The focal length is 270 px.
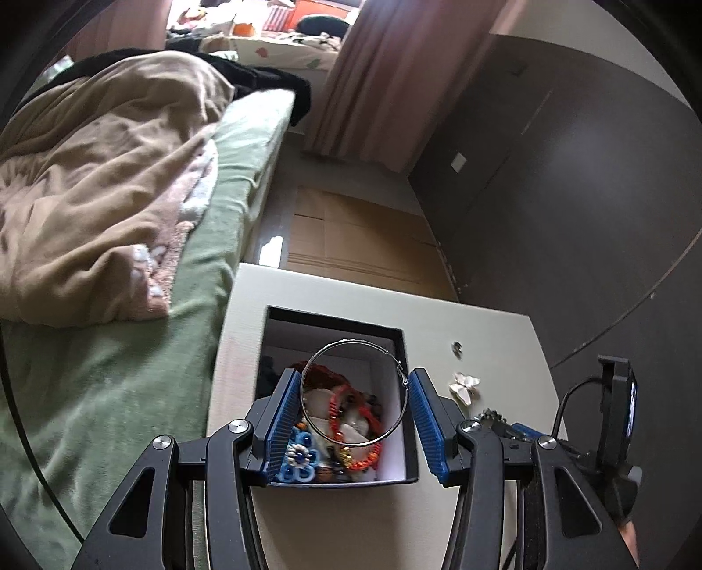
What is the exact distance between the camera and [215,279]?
25.1cm

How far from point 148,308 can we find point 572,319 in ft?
2.81

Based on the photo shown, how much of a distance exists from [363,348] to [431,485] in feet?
0.45

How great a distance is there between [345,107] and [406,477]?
1.45 meters

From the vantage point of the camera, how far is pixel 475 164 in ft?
3.25

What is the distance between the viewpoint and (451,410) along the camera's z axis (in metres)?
0.08

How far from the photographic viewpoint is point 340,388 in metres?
0.19

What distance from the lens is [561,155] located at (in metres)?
0.57

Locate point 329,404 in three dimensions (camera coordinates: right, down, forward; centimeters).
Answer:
(-1.6, 6.8, 17.7)

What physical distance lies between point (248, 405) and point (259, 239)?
0.80 metres

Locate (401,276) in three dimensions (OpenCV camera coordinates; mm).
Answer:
(181, -110, 1011)

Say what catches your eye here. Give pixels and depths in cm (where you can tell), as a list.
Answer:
- open black jewelry box [410, 443]: 15.7 cm
- thin hoop earring [354, 390]

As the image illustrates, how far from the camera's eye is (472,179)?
101.2 cm

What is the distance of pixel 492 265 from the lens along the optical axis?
2.899 feet

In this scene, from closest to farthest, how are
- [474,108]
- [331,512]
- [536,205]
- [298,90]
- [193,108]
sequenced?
[331,512] → [193,108] → [536,205] → [298,90] → [474,108]

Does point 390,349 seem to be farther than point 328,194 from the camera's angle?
No

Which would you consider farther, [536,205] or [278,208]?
[278,208]

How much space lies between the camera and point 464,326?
1.042 ft
